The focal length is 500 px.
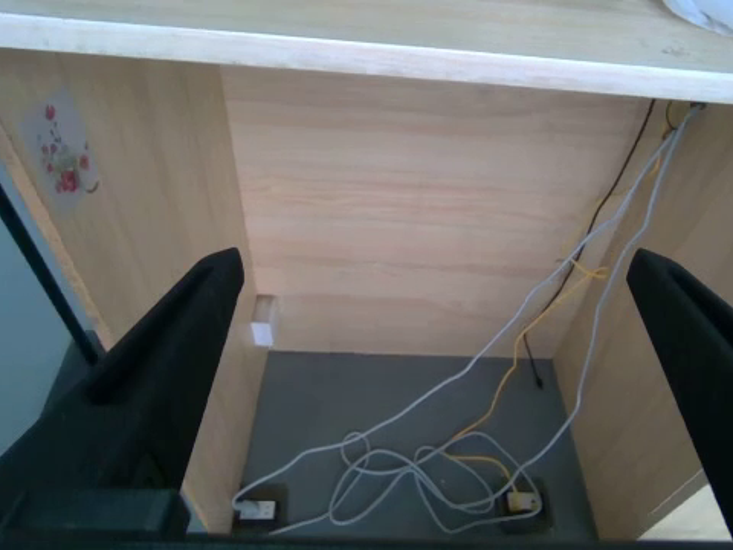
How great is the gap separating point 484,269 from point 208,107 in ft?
2.049

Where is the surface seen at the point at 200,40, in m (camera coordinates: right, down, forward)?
(-0.085, -0.121, 0.270)

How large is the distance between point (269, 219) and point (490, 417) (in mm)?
684

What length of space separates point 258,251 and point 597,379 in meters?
0.758

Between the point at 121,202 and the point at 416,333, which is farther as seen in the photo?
the point at 416,333

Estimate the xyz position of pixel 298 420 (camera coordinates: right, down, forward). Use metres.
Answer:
(-0.154, 0.343, 1.192)

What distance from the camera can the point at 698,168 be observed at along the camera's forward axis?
2.482 ft

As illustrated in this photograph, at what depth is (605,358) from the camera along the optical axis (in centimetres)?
101.4

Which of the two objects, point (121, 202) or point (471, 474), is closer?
point (121, 202)

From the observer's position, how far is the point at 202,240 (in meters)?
0.745

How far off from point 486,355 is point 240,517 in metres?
0.672

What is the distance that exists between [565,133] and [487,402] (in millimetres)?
659

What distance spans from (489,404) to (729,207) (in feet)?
2.273

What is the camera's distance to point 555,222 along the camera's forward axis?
98.3 centimetres

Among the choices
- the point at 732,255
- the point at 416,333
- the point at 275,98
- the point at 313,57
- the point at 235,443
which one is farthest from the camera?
the point at 416,333

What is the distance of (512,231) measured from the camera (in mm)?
1000

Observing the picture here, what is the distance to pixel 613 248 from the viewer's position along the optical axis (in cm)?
99.2

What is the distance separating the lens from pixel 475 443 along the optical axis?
1139mm

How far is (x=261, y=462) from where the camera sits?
1.132 meters

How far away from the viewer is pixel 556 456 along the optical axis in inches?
44.02

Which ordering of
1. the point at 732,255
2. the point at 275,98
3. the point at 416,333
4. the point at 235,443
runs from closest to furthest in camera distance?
the point at 732,255 < the point at 275,98 < the point at 235,443 < the point at 416,333

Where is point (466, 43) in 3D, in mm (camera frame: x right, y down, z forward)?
(55, -125, 272)

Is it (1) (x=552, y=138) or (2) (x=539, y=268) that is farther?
(2) (x=539, y=268)
